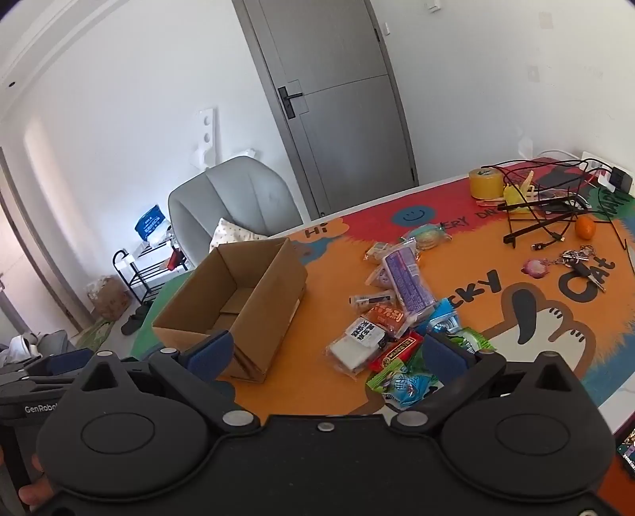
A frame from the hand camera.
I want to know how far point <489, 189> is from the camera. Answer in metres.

Close to 0.544 m.

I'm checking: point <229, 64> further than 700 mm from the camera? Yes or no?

yes

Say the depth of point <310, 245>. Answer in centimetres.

62.5 cm, roughly.

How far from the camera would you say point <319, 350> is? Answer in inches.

The camera is 14.9 in from point <319, 350>.

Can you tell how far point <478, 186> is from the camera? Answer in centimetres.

55.9 cm.

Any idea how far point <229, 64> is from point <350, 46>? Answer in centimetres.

About 80.9 cm apart.

